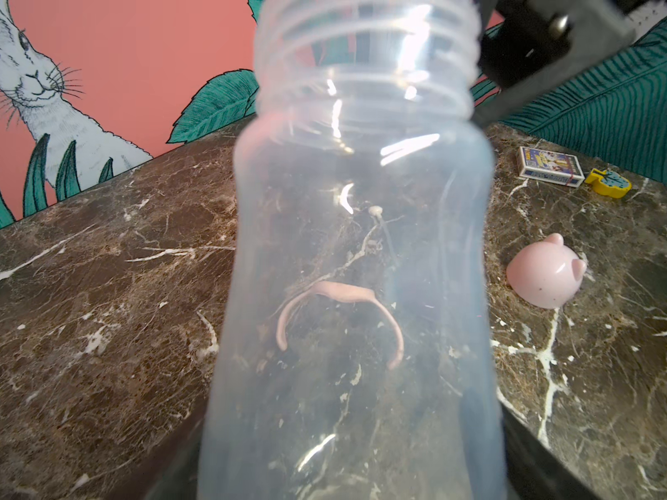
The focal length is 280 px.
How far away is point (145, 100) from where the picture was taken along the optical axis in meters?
0.462

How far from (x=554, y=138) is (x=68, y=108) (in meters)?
0.859

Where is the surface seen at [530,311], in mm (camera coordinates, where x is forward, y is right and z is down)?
(311, 223, 64)

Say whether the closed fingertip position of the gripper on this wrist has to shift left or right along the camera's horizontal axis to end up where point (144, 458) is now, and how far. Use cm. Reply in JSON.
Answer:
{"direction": "left", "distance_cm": 15.4}

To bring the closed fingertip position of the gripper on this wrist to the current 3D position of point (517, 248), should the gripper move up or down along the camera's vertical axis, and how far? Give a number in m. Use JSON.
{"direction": "up", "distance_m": 0.051}

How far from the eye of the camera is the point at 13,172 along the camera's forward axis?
39.0cm

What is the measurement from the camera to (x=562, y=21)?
0.107m

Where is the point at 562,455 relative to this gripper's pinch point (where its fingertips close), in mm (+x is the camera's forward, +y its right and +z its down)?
(135, 187, 112)

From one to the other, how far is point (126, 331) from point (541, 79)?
1.246ft

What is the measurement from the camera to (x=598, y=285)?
0.331m

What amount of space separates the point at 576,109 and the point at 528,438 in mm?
694

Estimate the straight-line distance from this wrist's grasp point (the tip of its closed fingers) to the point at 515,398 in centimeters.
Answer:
24.4

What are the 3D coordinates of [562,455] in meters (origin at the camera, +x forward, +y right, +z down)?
(0.231, 0.191, 0.160)

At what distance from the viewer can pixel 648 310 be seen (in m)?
0.310

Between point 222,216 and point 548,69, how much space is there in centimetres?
37.4

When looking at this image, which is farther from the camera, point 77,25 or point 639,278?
point 77,25

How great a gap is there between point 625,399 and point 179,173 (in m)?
0.605

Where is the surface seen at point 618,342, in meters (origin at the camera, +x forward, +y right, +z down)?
(0.288, 0.301, 0.091)

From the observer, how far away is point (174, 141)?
0.525 m

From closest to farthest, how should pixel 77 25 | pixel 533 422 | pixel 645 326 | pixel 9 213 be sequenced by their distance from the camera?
pixel 533 422 < pixel 645 326 < pixel 77 25 < pixel 9 213

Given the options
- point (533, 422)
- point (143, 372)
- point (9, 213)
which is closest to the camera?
point (533, 422)

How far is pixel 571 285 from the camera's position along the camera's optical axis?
0.951 feet

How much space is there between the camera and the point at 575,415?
248mm

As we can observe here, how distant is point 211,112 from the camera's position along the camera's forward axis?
1.809 feet

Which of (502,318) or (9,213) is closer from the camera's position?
(502,318)

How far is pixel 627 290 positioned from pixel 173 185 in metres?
0.621

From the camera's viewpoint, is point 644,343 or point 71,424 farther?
point 644,343
